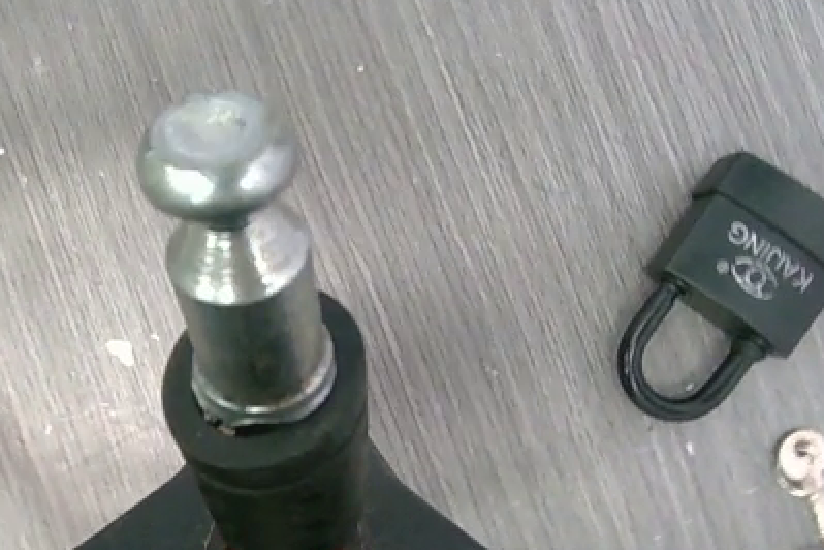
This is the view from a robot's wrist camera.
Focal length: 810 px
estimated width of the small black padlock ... 54 millimetres
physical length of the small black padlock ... 88 millimetres
